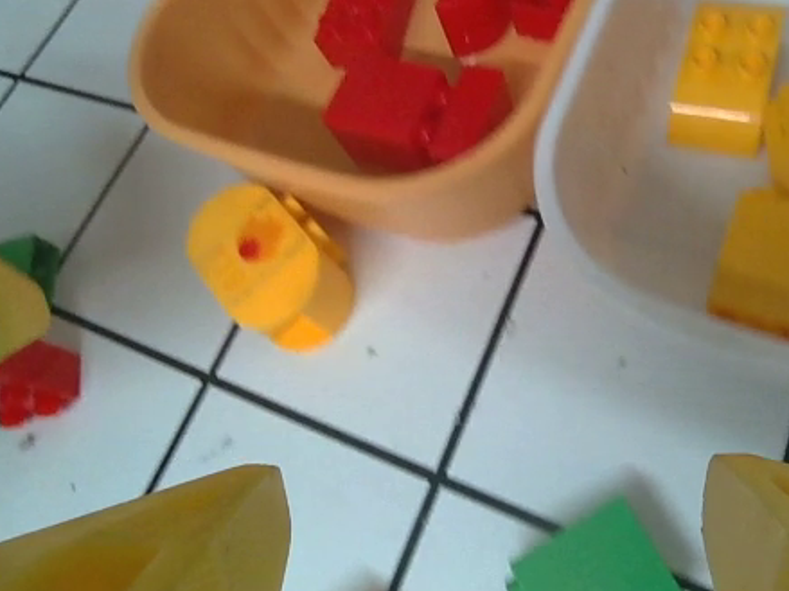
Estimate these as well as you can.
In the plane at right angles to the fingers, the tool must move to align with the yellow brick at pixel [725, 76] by 8.4 centimetres to the right and 1.3 centimetres up.
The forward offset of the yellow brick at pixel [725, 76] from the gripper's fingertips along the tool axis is 17.7 centimetres.
